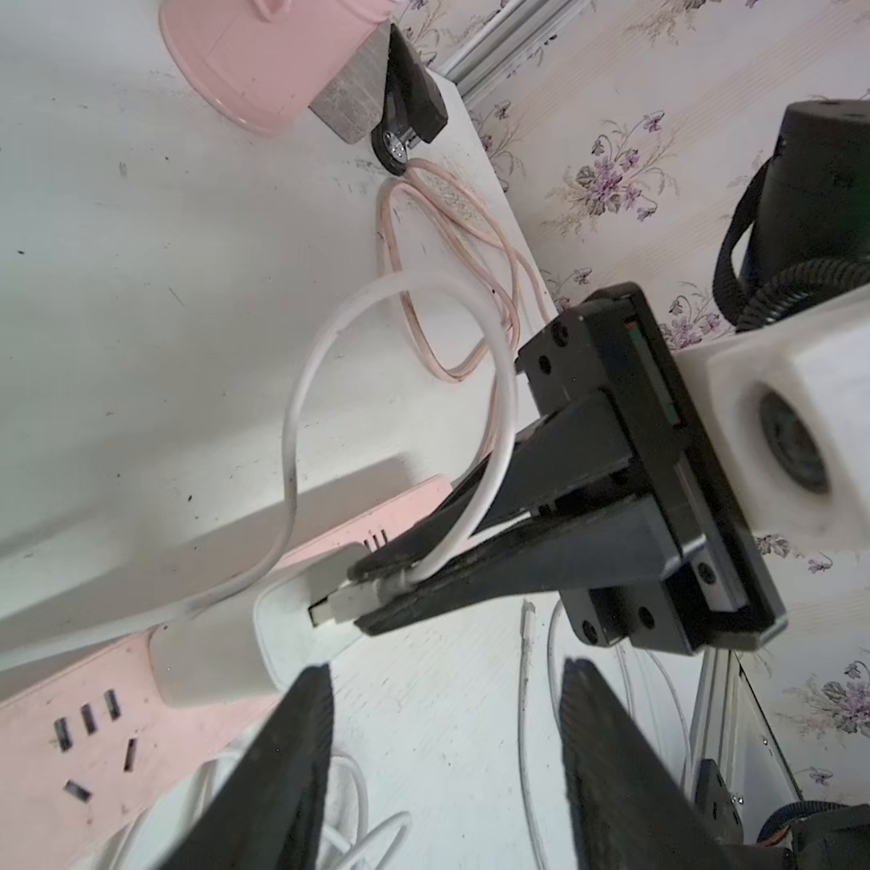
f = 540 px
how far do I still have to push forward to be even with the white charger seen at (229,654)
1.4 in more.
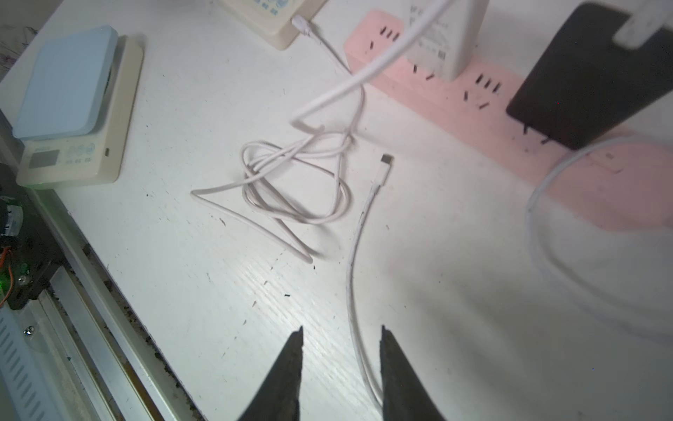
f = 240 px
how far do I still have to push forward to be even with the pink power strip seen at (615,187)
2.5 in more.
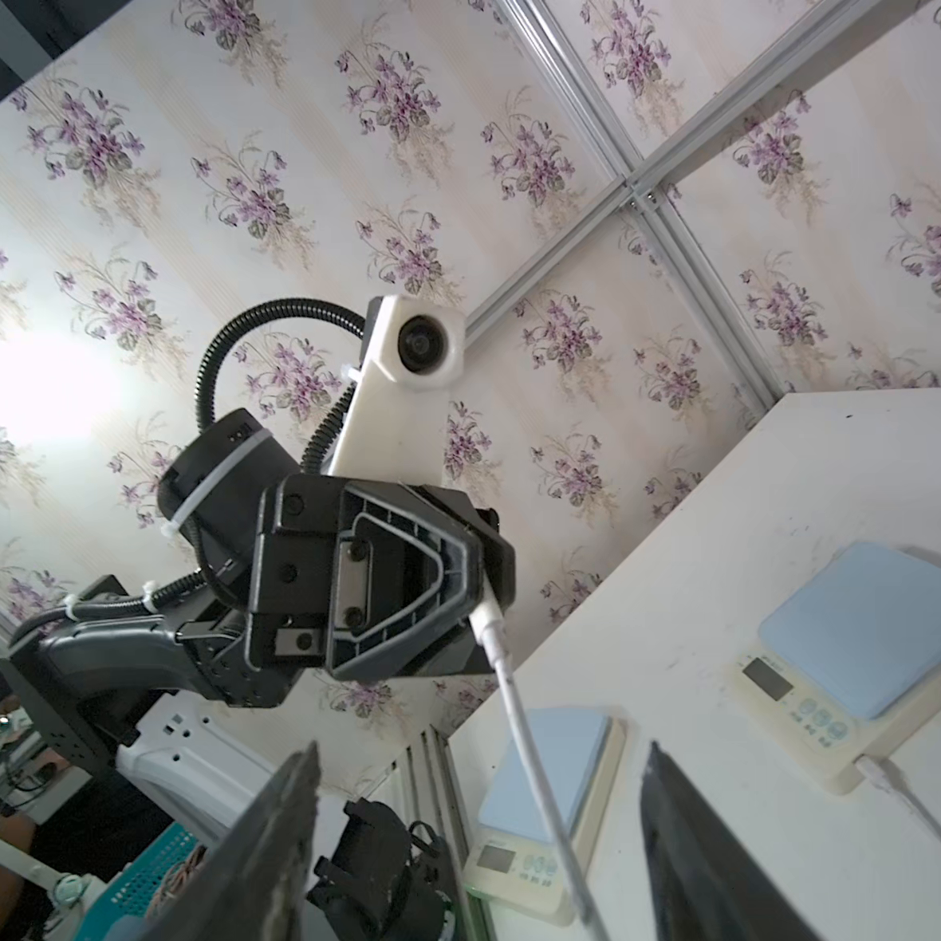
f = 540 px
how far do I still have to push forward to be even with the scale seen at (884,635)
9.6 in more.
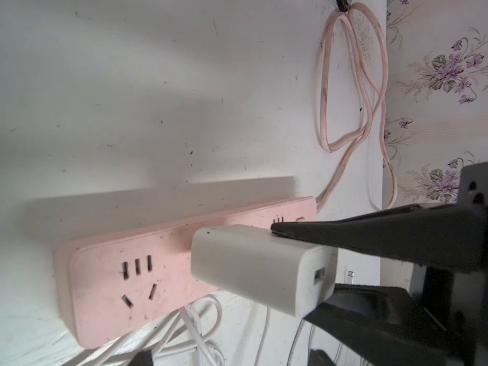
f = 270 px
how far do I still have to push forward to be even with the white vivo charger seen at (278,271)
0.9 in more.
